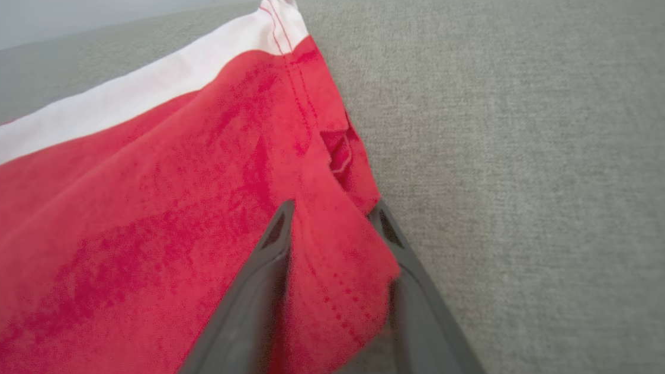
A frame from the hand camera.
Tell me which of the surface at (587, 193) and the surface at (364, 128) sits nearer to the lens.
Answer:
The surface at (587, 193).
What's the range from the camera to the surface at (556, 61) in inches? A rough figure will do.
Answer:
~4 inches.
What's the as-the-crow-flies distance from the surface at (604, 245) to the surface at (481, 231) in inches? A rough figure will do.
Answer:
~1 inch.
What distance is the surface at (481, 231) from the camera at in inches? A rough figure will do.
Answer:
~3 inches.
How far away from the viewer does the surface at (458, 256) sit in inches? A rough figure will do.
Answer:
~3 inches.
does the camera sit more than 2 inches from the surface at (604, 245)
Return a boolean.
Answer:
True
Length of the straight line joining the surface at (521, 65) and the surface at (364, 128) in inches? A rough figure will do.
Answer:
~2 inches.
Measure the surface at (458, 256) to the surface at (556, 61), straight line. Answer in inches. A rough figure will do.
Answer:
~3 inches.
